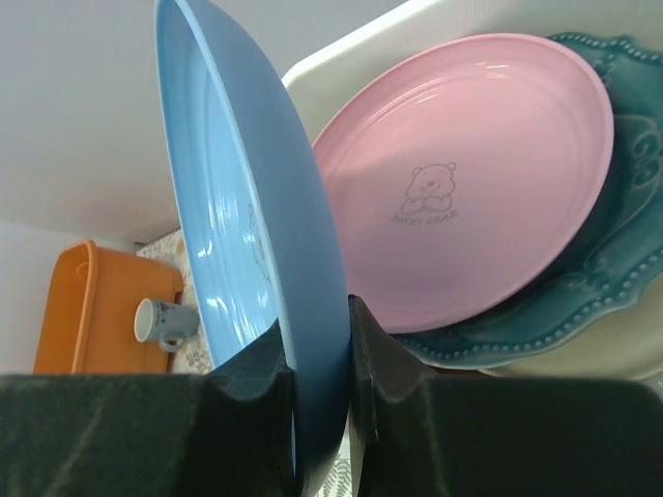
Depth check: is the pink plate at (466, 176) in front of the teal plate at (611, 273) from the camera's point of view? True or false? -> False.
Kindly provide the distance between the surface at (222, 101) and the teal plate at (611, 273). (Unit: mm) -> 160 millimeters.
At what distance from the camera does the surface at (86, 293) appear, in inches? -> 24.7 inches.
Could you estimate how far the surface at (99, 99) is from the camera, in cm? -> 43.4 centimeters.
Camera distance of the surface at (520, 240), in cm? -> 18.2 centimeters.
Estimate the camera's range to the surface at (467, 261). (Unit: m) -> 0.201 meters.
